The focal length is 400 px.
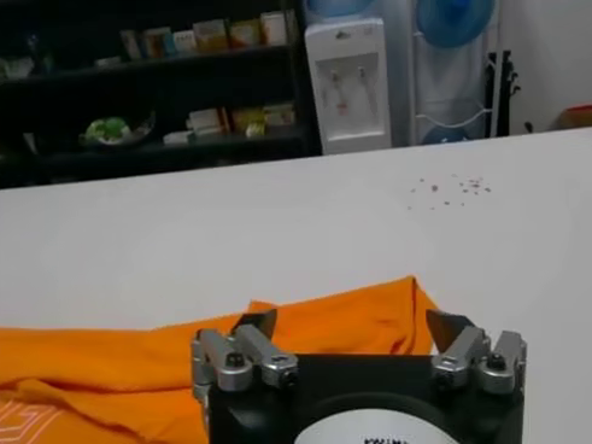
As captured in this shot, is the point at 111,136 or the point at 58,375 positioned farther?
the point at 111,136

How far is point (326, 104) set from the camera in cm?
161.4

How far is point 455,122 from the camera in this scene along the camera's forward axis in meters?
1.902

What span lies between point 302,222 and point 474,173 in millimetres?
262

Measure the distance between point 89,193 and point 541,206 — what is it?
73.3 cm

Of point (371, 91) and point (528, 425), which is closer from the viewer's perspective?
point (528, 425)

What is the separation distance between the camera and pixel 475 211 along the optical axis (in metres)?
0.473

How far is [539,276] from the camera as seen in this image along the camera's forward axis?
36.3 cm

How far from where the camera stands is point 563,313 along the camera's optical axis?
0.323 m

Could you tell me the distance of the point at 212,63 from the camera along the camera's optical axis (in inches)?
77.21

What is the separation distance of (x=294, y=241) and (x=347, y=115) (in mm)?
1253

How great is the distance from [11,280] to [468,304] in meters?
0.566

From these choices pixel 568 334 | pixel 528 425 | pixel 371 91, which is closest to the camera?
pixel 528 425

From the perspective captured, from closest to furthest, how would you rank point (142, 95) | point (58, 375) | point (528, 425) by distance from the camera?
point (528, 425) → point (58, 375) → point (142, 95)

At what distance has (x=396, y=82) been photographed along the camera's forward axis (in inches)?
72.88

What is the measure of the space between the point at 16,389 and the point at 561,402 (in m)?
0.455

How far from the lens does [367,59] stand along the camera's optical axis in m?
1.492

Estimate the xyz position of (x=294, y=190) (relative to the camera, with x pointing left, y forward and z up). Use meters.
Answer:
(0.000, 0.614, 0.049)

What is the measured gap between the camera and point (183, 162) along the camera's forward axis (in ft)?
7.313

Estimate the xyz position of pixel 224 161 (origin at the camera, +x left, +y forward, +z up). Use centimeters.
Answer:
(37.5, 216.7, 32.7)

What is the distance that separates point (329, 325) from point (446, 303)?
0.113 metres

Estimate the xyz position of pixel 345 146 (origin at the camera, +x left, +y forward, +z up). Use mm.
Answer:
(-216, 1692, 325)

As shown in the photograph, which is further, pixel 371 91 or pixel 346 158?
pixel 371 91
